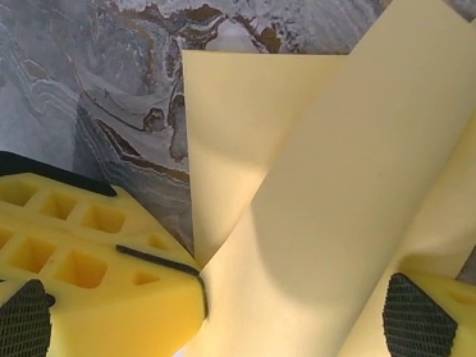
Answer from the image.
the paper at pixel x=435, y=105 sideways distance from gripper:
3 centimetres to the right
